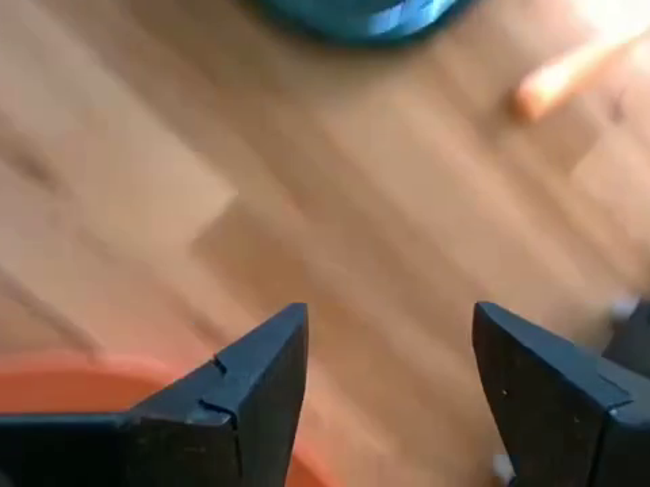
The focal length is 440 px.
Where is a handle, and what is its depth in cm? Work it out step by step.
Position in the image: (568, 73)
Endpoints: (578, 47), (597, 75)
Apparent size = √((597 - 578)² + (75 - 47)²) = 34 px
Real size ≈ 1.8 cm
Depth = focal length × real size / apparent size = 440 × 1.8 / 34 = 23.3 cm
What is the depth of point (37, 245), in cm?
18.2
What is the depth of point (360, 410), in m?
0.21
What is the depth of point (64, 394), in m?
0.17
